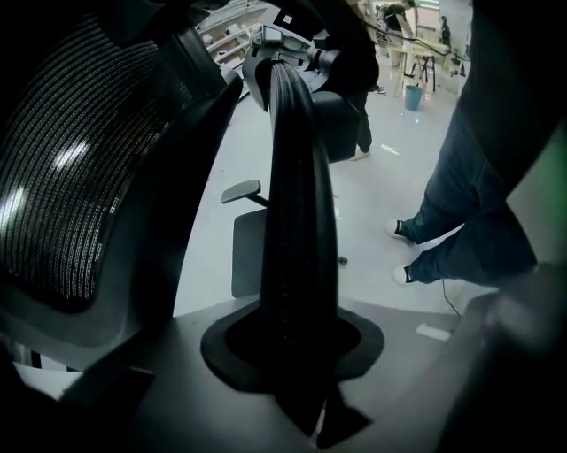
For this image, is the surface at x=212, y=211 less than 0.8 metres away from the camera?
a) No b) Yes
a
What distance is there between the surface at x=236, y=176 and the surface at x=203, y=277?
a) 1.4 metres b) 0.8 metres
a
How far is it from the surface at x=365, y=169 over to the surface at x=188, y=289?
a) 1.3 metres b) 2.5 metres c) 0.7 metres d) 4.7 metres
b
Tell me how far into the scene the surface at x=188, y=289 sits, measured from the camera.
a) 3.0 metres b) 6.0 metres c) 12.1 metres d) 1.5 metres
d
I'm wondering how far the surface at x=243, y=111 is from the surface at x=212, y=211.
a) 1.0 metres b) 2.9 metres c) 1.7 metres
b
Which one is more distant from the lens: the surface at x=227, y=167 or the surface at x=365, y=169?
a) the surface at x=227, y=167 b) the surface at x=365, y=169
a
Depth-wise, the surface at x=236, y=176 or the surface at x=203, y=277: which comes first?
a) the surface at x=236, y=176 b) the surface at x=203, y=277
b
